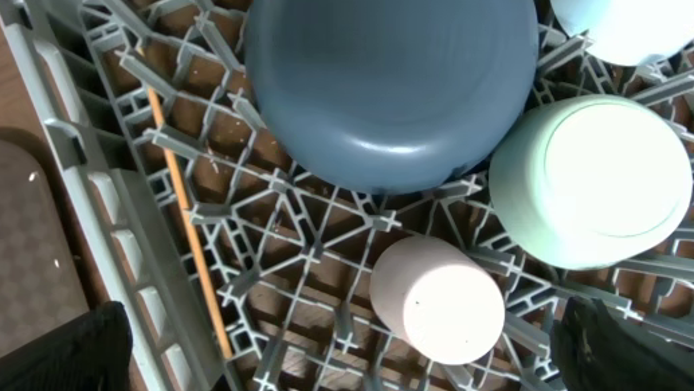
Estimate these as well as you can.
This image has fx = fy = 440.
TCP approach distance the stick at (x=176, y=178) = 22 centimeters.
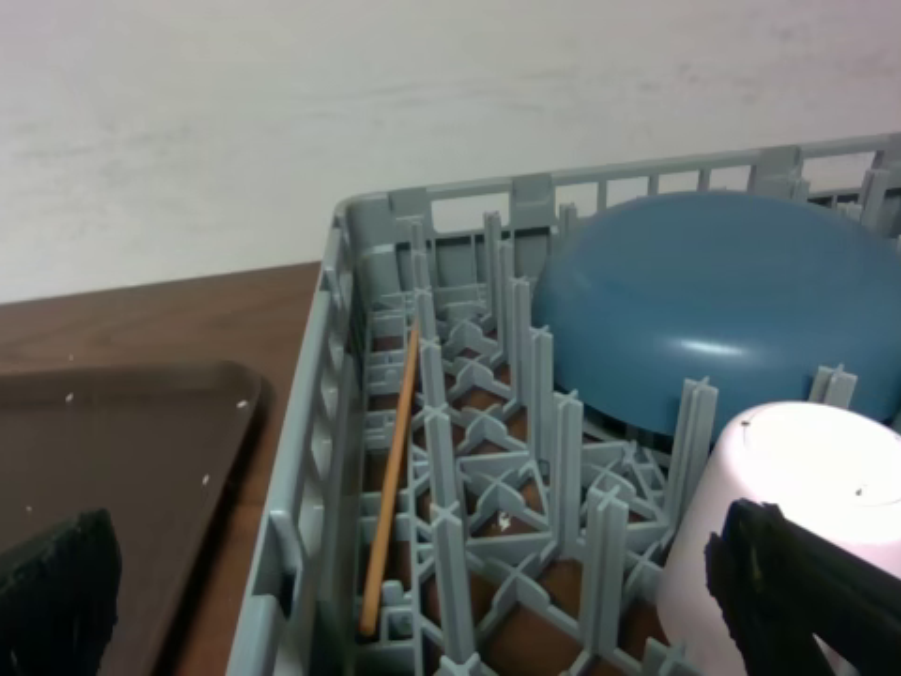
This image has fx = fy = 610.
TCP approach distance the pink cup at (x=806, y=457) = 8 centimeters.
